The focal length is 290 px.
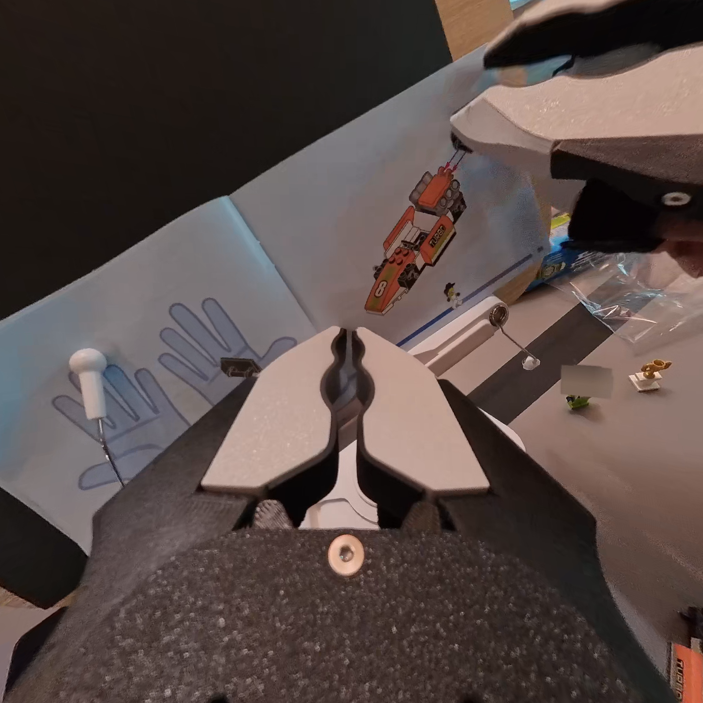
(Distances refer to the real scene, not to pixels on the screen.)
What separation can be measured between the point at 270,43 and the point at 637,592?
0.361m

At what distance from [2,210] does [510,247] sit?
21.1 centimetres

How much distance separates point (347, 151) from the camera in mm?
124

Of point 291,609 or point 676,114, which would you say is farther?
point 676,114

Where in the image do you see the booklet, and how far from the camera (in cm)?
(342,235), 13.2 cm

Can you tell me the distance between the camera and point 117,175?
0.337 feet

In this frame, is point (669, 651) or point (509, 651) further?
point (669, 651)

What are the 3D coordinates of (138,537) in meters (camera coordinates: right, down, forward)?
(-0.039, 0.034, 0.054)

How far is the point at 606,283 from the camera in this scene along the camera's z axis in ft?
1.093

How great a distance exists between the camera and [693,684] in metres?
0.159

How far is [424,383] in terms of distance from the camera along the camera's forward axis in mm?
94

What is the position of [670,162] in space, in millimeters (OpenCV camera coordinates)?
(86, -51, 79)

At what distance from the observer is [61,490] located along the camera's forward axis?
0.121 metres

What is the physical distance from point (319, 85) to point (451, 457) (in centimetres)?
14.2

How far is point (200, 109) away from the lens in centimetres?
10.6

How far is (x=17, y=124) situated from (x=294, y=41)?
0.096 meters

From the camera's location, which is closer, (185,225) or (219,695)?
(219,695)

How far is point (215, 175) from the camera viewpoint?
0.112m
